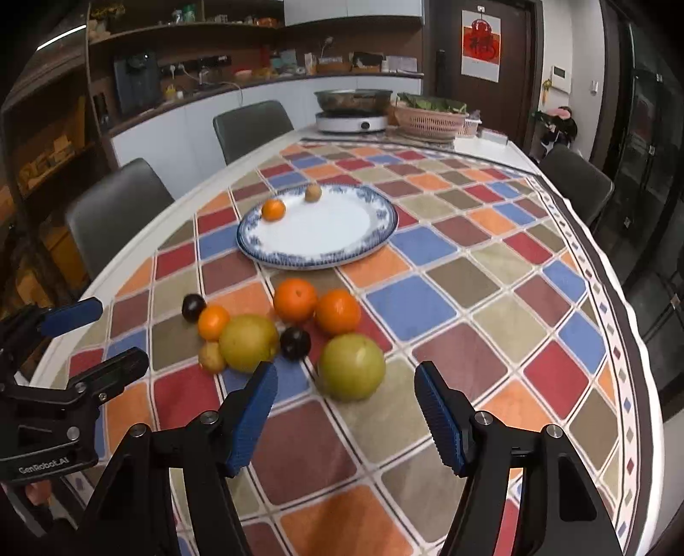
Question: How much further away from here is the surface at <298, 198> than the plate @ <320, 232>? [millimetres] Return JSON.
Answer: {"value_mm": 64}

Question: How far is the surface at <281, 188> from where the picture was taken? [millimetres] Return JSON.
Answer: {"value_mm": 449}

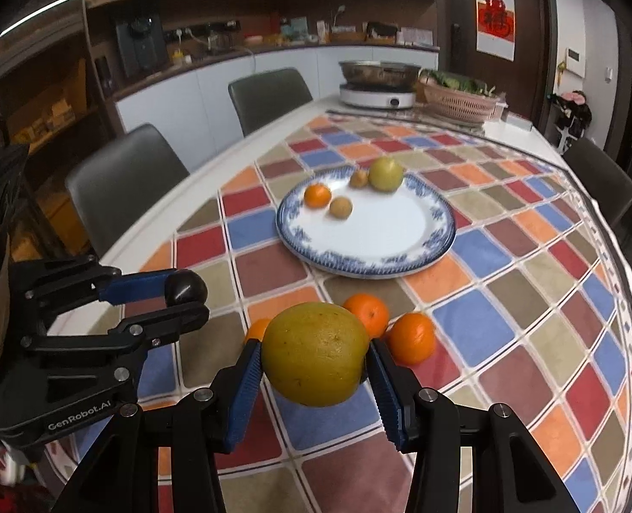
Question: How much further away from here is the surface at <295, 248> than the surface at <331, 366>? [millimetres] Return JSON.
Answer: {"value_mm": 169}

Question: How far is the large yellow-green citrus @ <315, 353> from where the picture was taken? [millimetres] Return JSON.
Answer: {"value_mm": 103}

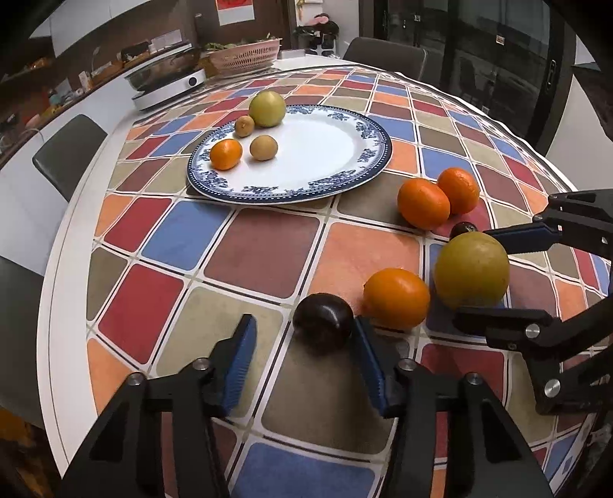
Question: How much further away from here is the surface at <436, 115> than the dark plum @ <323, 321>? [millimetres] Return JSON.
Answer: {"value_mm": 193}

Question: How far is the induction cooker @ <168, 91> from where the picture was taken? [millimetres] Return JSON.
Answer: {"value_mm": 442}

